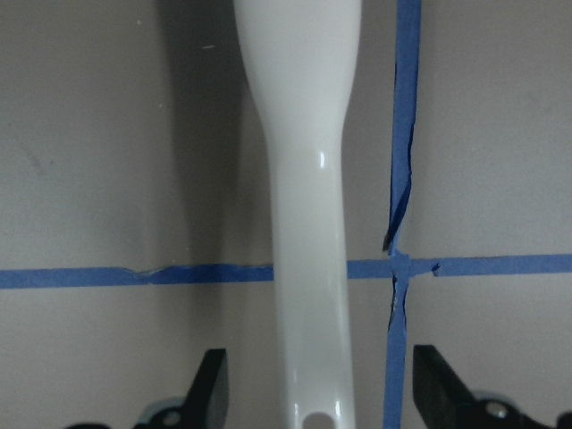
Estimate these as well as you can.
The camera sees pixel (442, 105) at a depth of 180 millimeters.
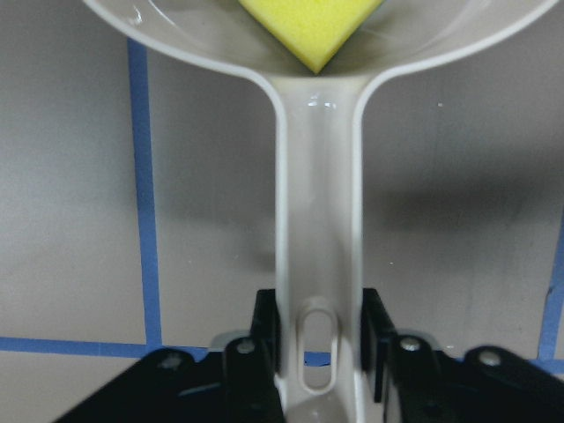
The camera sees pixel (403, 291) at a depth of 240 millimeters.
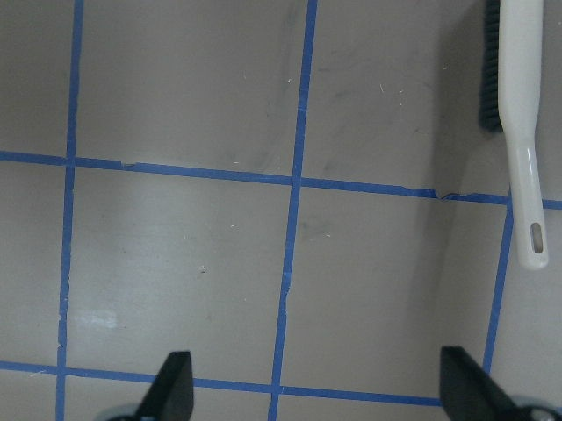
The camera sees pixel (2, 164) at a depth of 439 millimeters.
